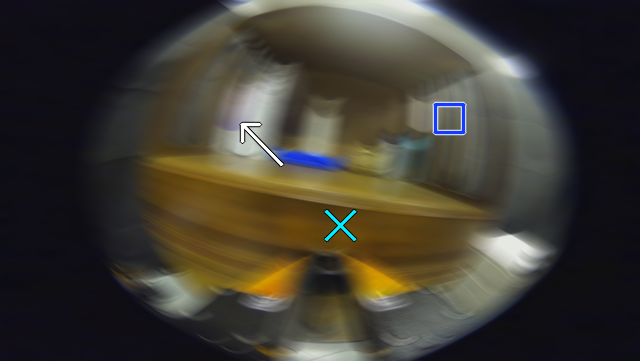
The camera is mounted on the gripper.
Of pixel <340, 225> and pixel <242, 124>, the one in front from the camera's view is pixel <340, 225>.
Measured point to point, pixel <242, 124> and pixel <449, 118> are 0.507 m apart.
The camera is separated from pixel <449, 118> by 0.293 m.
